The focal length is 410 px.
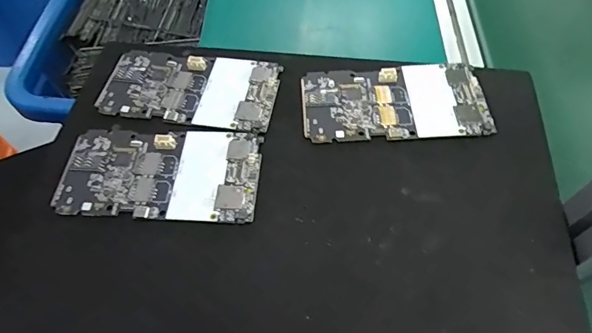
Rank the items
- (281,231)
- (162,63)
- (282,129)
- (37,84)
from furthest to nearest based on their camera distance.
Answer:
(37,84) > (162,63) > (282,129) > (281,231)

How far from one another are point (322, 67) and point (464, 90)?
0.349ft

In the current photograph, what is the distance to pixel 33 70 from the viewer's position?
0.61 metres

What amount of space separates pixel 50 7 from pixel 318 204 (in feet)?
1.93

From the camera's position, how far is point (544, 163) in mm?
273

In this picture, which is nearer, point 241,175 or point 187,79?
point 241,175

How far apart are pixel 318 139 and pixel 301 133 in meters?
0.01

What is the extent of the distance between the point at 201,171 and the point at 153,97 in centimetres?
7.9

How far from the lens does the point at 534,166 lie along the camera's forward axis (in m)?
0.27

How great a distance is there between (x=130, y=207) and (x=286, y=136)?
11.2 centimetres

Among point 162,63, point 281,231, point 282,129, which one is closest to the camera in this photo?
point 281,231

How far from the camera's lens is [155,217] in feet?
0.85

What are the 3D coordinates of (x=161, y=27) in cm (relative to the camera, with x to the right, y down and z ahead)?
(-21.6, -22.4, 66.3)

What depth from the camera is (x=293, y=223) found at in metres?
0.26

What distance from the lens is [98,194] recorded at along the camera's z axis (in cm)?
26.7

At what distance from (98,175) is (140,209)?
0.04 metres

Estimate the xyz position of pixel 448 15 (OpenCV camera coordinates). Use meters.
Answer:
(0.193, -0.191, 0.521)

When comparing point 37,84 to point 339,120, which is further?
point 37,84

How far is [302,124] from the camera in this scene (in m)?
0.29

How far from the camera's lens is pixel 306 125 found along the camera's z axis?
0.29 metres

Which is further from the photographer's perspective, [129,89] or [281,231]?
[129,89]

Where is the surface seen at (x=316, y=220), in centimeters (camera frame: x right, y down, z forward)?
(1.3, 3.3, 25.7)

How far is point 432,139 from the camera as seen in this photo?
28.4cm
